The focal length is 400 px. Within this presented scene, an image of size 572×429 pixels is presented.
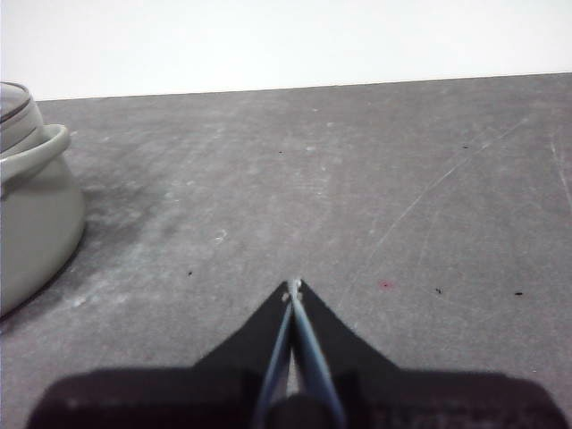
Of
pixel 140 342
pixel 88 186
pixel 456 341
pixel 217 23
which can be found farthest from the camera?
pixel 217 23

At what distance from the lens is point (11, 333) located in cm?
29.8

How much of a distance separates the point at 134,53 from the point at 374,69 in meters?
0.45

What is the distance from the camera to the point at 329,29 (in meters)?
0.69

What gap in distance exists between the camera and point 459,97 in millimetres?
621

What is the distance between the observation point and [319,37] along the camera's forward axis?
70.2 centimetres

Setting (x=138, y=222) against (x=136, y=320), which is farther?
(x=138, y=222)

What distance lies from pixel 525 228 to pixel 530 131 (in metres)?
0.21

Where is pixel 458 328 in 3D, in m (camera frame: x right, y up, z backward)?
(0.107, -0.074, -0.261)

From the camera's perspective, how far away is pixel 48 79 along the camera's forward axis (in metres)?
0.83

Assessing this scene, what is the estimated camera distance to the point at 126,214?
0.43 m

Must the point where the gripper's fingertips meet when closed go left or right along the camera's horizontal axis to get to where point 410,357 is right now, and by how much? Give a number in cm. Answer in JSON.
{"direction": "right", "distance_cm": 7.2}

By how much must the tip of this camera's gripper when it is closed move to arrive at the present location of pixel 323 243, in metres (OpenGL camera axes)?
(0.026, 0.000, -0.217)

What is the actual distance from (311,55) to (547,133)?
40.6 centimetres

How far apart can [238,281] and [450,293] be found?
0.16 metres

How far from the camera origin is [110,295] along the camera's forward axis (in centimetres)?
32.3

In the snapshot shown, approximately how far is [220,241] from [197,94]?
0.51 m

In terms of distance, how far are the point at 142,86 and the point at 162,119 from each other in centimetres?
17.5

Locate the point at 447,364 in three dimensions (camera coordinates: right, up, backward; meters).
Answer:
(0.092, -0.090, -0.241)

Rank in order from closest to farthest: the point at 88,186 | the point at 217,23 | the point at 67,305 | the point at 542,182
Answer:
1. the point at 67,305
2. the point at 542,182
3. the point at 88,186
4. the point at 217,23

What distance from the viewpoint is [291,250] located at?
13.69 inches

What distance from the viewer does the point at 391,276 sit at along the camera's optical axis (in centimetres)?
30.8

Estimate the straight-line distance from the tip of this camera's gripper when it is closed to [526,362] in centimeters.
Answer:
18.1

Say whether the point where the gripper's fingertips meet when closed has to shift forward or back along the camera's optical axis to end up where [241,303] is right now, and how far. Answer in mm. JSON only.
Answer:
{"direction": "forward", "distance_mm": 167}

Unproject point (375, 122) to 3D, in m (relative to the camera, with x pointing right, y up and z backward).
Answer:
(0.117, 0.128, -0.570)

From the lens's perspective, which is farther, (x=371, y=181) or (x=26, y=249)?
(x=371, y=181)

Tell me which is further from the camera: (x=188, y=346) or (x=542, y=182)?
(x=542, y=182)
